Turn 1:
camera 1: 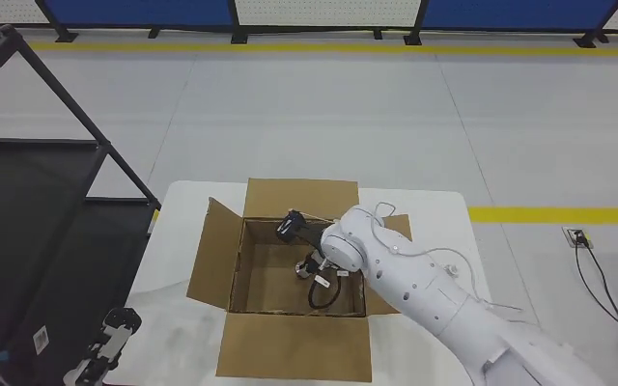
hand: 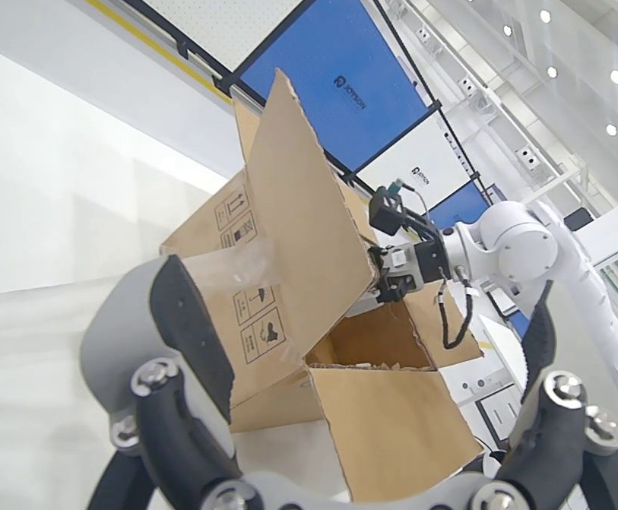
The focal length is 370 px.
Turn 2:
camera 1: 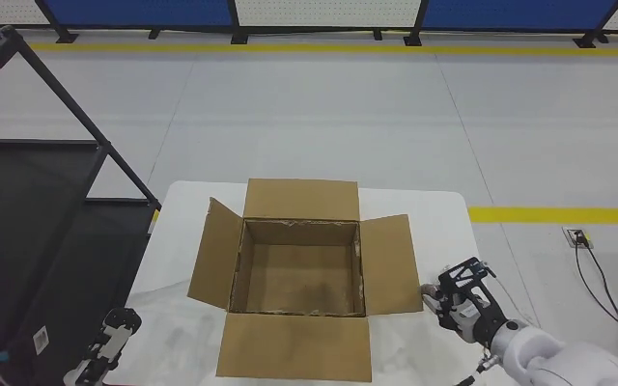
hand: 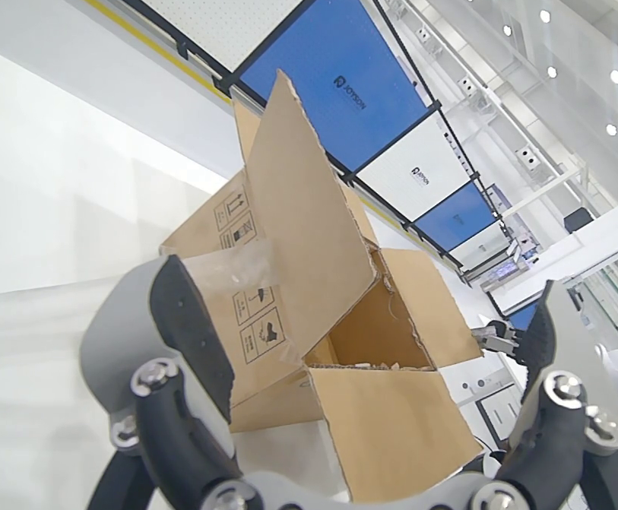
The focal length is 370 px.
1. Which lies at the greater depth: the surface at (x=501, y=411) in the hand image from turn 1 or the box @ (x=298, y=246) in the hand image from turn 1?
The surface at (x=501, y=411) in the hand image from turn 1 is further away.
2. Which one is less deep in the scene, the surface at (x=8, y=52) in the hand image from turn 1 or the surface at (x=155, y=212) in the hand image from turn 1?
Should be the surface at (x=155, y=212) in the hand image from turn 1.
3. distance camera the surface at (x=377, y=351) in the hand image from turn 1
It's about 56.8 centimeters away.
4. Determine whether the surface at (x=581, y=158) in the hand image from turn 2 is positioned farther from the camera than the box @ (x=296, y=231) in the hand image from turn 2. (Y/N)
Y
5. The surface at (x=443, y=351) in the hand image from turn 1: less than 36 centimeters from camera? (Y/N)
N
